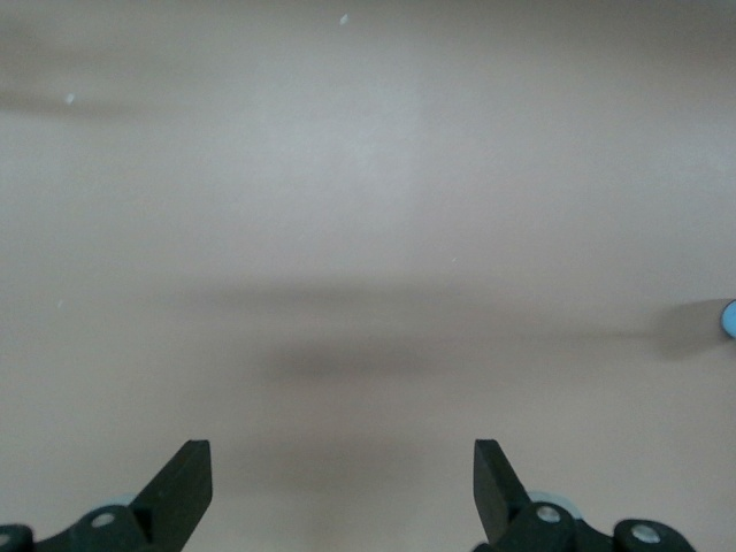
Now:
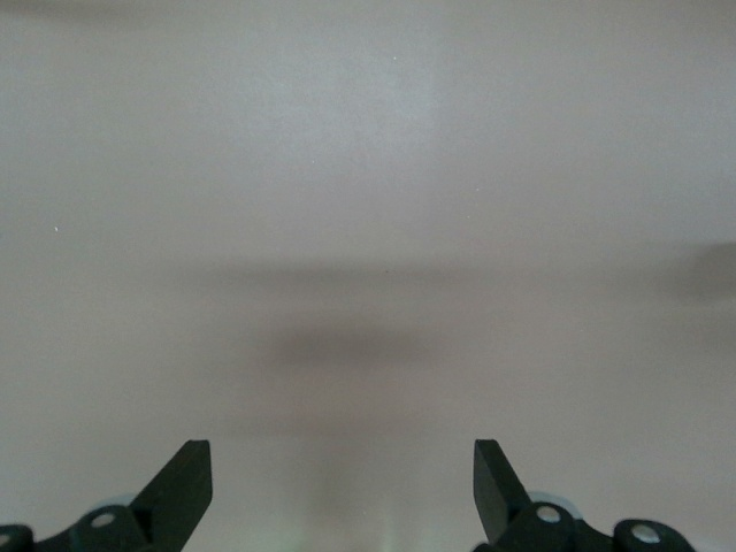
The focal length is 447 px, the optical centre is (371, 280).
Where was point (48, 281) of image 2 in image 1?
[52, 353]
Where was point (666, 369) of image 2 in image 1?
[639, 423]
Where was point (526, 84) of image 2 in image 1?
[492, 167]
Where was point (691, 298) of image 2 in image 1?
[658, 355]
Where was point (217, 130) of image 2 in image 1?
[212, 214]
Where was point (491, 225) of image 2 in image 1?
[467, 294]
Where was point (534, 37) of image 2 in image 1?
[497, 127]
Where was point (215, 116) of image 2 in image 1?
[210, 202]
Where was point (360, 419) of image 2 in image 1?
[349, 478]
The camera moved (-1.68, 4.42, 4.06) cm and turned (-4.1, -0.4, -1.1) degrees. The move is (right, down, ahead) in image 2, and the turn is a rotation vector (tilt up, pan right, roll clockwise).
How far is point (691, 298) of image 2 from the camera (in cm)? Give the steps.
Same point in image 1: (658, 355)
Lens distortion: small
With the camera's turn undone = (658, 355) rotated by (4.1, 0.4, 1.1) degrees = (658, 328)
Parallax in x = 658 − 691 = -33 px
Pixels from centre = 658 − 371 = 287 px
Depth = (focal length × move right − pixels from centre × move ahead) ÷ parallax = (447 × (-1.68) − 287 × 4.06) ÷ (-33) = (-750.96 − 1165.22) ÷ (-33) = -1916.18 ÷ (-33) = 58.1 cm
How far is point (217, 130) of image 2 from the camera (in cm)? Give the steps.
Same point in image 1: (212, 214)
Lens distortion: small
With the camera's turn undone = (212, 214) rotated by (4.1, 0.4, 1.1) degrees = (215, 178)
Parallax in y = 178 − 130 = 48 px
Pixels from centre = 178 − 280 = -102 px
Depth = (focal length × move down − pixels from centre × move ahead) ÷ parallax = (447 × 4.42 − (-102) × 4.06) ÷ 48 = (1975.74 − (-414.12)) ÷ 48 = 2389.86 ÷ 48 = 49.8 cm
